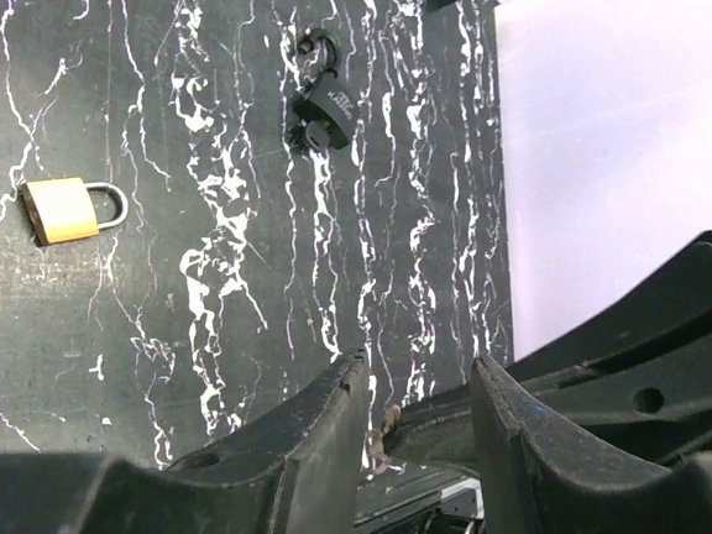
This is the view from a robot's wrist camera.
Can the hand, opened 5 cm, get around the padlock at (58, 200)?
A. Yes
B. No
A
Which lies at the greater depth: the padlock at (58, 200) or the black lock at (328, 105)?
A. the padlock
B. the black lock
B
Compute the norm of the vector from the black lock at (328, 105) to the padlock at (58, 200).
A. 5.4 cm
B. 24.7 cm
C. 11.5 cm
B
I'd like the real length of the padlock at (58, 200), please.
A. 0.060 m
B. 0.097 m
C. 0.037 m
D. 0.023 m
A
